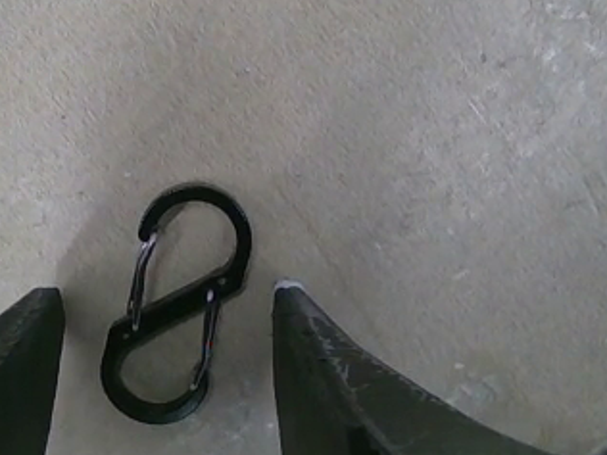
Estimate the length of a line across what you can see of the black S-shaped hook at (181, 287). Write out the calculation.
Real span: about 5.2 cm
Edge pixels: (144, 420), (211, 186)
Span in pixels = sqrt((211 - 144)^2 + (420 - 186)^2) = 243 px
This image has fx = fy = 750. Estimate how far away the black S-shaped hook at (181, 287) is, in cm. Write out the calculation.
Distance = focal length * real span / span in pixels = 750 * 5.2 / 243 = 16.0 cm
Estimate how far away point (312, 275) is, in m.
0.152
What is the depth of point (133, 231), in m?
0.151
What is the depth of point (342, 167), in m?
0.147
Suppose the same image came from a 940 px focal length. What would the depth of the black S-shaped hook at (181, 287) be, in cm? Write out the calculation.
Distance = focal length * real span / span in pixels = 940 * 5.2 / 243 = 20.1 cm
